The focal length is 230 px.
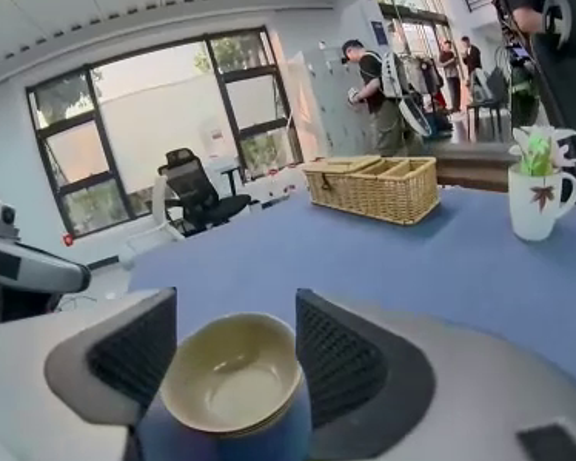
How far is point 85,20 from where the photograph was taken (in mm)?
1301

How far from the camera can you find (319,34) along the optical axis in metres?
2.806

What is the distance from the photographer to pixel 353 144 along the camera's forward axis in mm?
3042

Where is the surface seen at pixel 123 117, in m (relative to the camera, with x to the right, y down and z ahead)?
(-2.109, -1.413, 2.272)

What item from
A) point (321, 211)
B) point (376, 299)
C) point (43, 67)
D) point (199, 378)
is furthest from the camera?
point (43, 67)

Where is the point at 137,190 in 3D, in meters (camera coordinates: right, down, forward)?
(-1.985, -0.476, 2.630)

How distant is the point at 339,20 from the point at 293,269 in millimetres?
4315

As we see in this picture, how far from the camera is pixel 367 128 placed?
3.093 meters

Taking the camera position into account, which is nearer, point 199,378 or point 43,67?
point 199,378

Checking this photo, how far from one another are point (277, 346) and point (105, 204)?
10.897 ft

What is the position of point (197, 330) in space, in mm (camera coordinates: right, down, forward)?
(-88, 106, 224)

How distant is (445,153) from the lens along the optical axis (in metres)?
2.685

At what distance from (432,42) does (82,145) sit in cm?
643.4

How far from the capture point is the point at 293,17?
8.452ft

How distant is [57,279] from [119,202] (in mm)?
3214

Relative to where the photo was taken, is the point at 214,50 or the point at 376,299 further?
the point at 214,50

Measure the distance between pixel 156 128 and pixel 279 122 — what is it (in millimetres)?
1841

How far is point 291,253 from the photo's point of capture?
17.59 inches

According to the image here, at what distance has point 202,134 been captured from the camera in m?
2.391

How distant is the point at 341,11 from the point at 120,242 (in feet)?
16.235

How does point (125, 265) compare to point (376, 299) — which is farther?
point (125, 265)

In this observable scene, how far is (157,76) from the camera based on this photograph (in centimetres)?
230.1

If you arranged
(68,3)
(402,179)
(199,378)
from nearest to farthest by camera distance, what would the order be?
(199,378) < (402,179) < (68,3)
